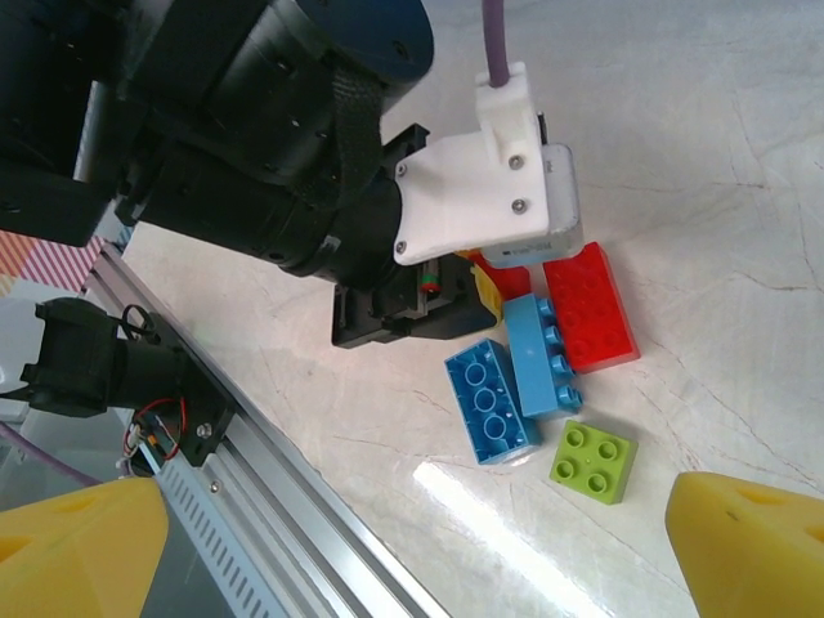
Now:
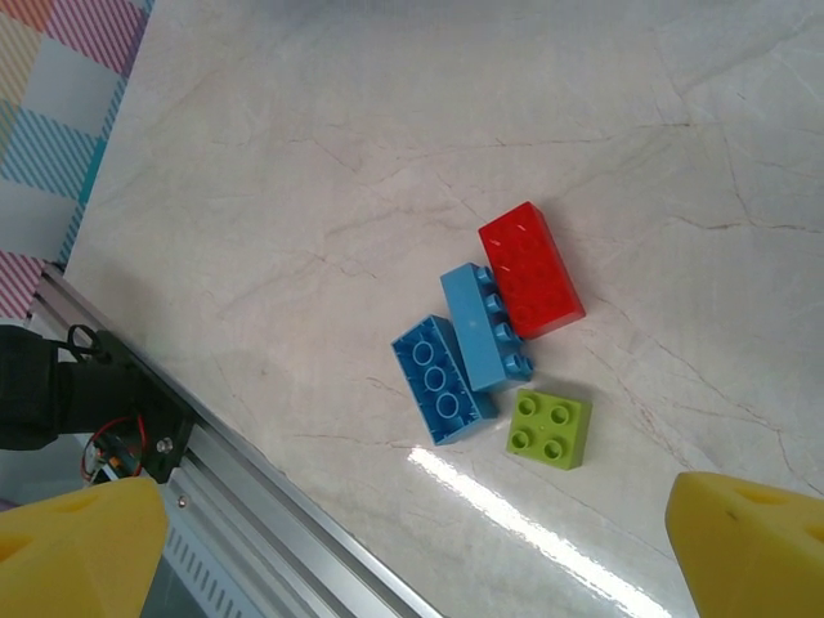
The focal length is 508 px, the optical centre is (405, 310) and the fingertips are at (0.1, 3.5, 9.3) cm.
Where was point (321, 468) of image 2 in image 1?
[357, 471]
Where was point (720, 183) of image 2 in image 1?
[789, 246]
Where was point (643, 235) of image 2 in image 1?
[707, 287]
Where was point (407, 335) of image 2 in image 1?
[461, 355]
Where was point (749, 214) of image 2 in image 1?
[817, 279]
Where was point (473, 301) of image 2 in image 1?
[532, 331]
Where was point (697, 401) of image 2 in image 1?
[745, 454]
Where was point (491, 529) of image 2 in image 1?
[523, 554]
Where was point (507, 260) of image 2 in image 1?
[569, 295]
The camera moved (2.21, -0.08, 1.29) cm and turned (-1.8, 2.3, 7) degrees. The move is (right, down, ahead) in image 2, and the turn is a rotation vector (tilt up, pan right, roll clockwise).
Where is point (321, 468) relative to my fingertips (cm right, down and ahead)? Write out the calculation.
In image 1: (357, 471)
Lens distortion: small
With the camera's turn undone = (357, 471) rotated by (1.8, -2.3, -7) degrees = (356, 460)
Parallax in x = 356 - 321 = 35 px
Pixels from centre = 356 - 405 = -49 px
Depth = (focal length * move right - pixels from centre * move ahead) / parallax = (508 * 2.21 - (-49) * 1.29) / 35 = (1122.68 - (-63.21)) / 35 = 1185.89 / 35 = 33.9 cm
Right of the camera = (x - centre x) * depth / focal length = (321 - 405) * 33.9 / 508 = -5.6 cm
Down from the camera = (y - centre y) * depth / focal length = (468 - 310) * 33.9 / 508 = 10.5 cm
From the fingertips = (right, down, depth) - fingertips = (-5.6, 10.5, 33.9) - (0.1, 3.5, 9.3) = (-5.7, 7.0, 24.6) cm
Between the fingers? no
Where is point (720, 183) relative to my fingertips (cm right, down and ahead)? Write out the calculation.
In image 1: (789, 246)
Lens distortion: small
With the camera's turn undone = (789, 246) rotated by (1.8, -2.3, -7) degrees = (749, 188)
Parallax in x = 749 - 720 = 29 px
Pixels from centre = 749 - 405 = 344 px
Depth = (focal length * move right - pixels from centre * move ahead) / parallax = (508 * 2.21 - 344 * 1.29) / 29 = (1122.68 - 443.76) / 29 = 678.92 / 29 = 23.4 cm
Right of the camera: about 14.7 cm
Down from the camera: about -5.9 cm
From the fingertips = (right, down, depth) - fingertips = (14.7, -5.9, 23.4) - (0.1, 3.5, 9.3) = (14.6, -9.4, 14.1) cm
Between the fingers? no
